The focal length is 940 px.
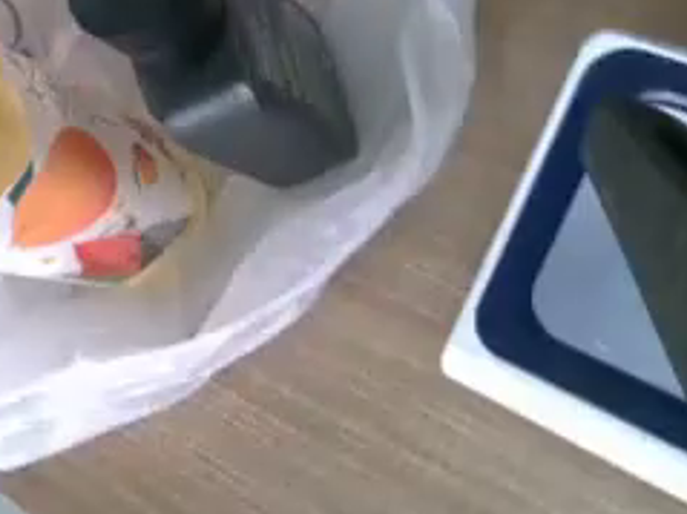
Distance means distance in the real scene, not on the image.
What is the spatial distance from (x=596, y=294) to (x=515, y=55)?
0.347ft

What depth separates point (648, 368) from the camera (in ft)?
0.822

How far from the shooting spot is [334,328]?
1.078ft

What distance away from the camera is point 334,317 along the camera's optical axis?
1.080 feet

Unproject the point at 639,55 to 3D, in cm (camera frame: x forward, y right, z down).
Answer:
(29.4, 8.4, -5.9)

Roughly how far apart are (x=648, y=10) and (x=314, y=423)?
0.170 metres

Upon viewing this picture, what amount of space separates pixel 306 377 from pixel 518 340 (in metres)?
0.096

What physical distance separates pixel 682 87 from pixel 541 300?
0.278 ft

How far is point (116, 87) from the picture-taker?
36.3 centimetres

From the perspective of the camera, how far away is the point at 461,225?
1.057 feet

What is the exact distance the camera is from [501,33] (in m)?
0.326

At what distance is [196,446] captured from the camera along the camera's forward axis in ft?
1.103

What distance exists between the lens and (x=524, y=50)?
0.323 meters

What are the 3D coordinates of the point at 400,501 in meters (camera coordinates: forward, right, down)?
(0.316, 0.016, 0.077)

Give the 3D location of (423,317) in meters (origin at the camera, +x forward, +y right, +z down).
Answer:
(0.321, 0.025, 0.019)

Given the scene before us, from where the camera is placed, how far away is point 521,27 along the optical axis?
0.324 metres
